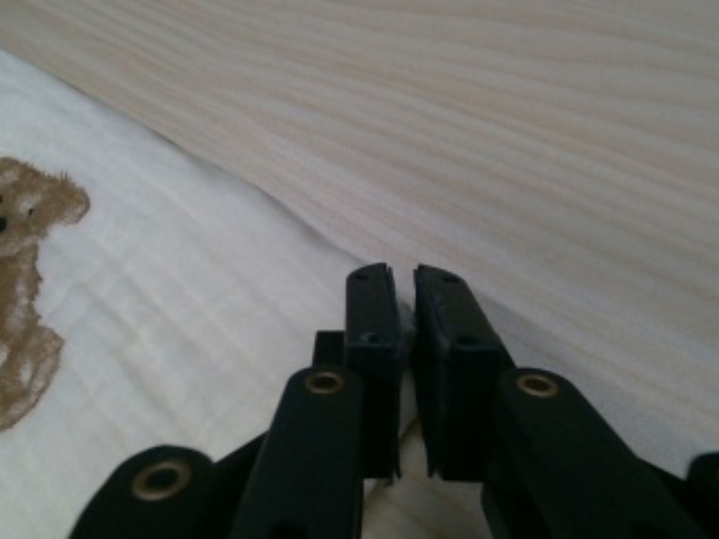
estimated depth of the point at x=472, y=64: 15.2 centimetres
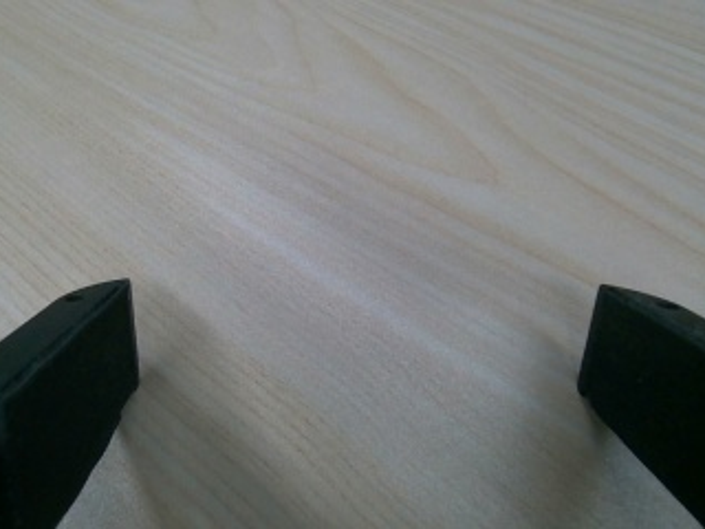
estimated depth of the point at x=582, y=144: 13.4 centimetres
